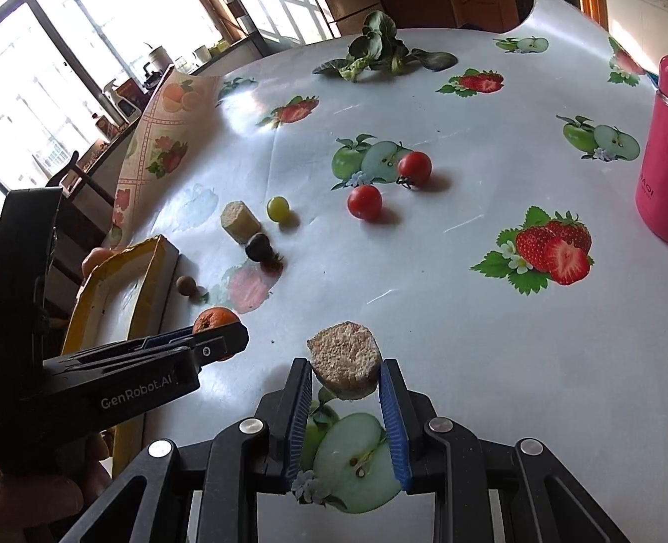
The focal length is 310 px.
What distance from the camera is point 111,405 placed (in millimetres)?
82

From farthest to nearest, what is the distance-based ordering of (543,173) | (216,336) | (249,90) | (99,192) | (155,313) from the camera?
(99,192)
(249,90)
(155,313)
(543,173)
(216,336)

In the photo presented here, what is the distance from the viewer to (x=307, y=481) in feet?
0.494

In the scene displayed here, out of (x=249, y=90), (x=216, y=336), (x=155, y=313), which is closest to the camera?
(x=216, y=336)

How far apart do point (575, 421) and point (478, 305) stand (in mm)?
95

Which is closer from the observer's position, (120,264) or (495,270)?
(495,270)

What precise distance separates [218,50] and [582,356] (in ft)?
6.266

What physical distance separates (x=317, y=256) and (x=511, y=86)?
322 millimetres

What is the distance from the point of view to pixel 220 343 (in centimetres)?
16.6

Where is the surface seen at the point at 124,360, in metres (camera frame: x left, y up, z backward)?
(0.094, -0.038, -0.109)

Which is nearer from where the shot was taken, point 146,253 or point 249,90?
point 146,253

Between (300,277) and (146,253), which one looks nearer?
(300,277)

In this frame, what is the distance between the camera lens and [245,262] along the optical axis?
299 mm

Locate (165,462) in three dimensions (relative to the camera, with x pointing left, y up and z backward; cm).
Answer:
(4.3, -4.7, -5.7)

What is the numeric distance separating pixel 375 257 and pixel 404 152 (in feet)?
0.423

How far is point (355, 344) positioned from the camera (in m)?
0.125

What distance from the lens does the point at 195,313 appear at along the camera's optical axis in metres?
0.288

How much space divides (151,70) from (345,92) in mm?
1418

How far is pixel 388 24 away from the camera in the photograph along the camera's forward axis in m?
0.353

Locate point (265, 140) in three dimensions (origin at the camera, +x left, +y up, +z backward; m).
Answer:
(0.094, 0.179, -0.386)

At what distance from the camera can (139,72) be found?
107.6 cm

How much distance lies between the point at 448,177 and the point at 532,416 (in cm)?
20.7

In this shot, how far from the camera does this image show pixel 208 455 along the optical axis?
0.067 meters
